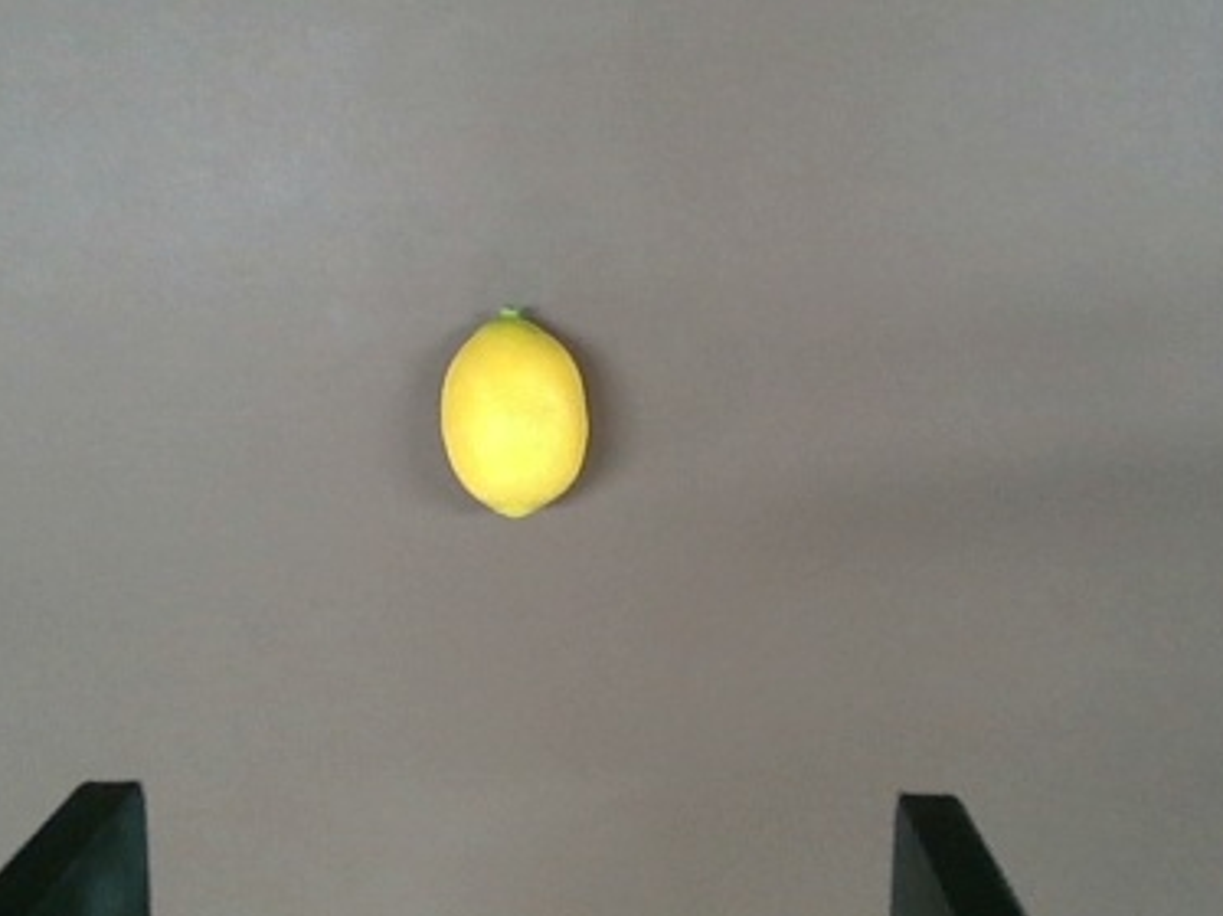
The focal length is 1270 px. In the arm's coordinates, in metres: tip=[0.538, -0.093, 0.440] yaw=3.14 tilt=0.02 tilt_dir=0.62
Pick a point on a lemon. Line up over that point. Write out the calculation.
Lemon: pixel (515, 426)
Spot straight below the gripper: (599, 413)
Offset right in the image ≈ -0.036 m
Offset up in the image ≈ 0.002 m
Image right, in the arm's axes = (cos(yaw), sin(yaw)) = (cos(3.14), sin(3.14)) = (-1.000, 0.002)
Image up, in the arm's axes = (-sin(yaw), cos(yaw)) = (-0.002, -1.000)
Move = offset right × image right + offset up × image up = -0.036 × (-1.000, 0.002) + 0.002 × (-0.002, -1.000) = (0.036, -0.002) m
Goal = tip + move = (0.538, -0.093) + (0.036, -0.002) = (0.574, -0.095) m
Distance to move = √(0.036² + (-0.002)²) = 0.036 m
Lined up before moving (within 0.02 m)? 0.036 ≥ 0.02, so no
